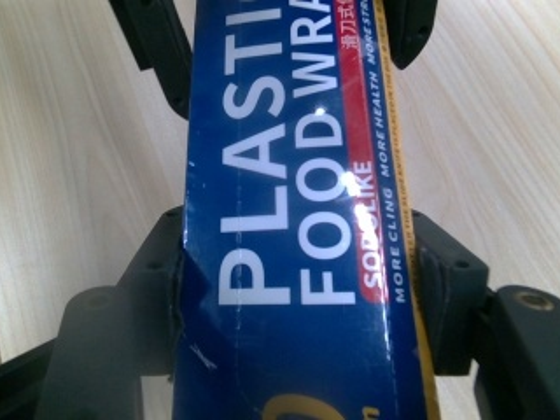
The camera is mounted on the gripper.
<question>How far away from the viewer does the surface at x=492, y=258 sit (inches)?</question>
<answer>approx. 8.5 inches</answer>
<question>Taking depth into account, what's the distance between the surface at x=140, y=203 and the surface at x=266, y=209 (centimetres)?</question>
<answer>approx. 15.2 centimetres</answer>
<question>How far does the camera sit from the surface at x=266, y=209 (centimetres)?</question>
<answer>approx. 7.9 centimetres</answer>
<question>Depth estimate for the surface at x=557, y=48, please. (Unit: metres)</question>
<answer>approx. 0.263 metres</answer>
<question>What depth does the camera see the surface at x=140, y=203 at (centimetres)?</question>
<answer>approx. 21.1 centimetres</answer>
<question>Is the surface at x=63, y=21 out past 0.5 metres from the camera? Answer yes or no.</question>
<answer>no</answer>
